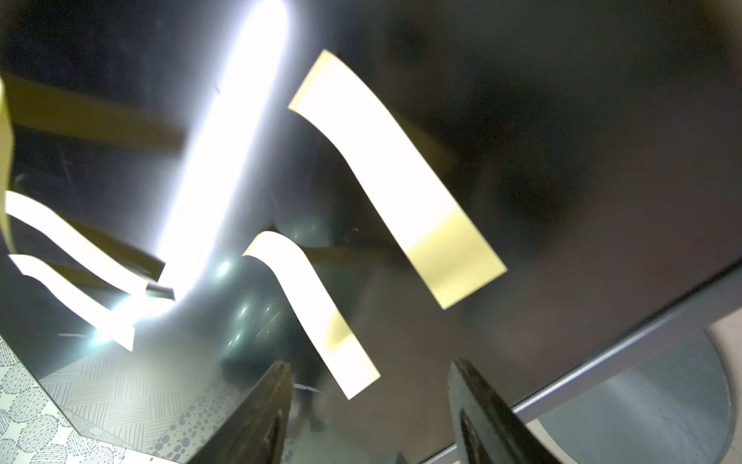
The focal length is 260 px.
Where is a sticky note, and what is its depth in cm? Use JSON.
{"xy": [317, 317], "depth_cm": 10.7}
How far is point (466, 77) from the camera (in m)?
0.072
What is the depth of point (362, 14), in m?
0.068
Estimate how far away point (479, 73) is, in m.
0.071
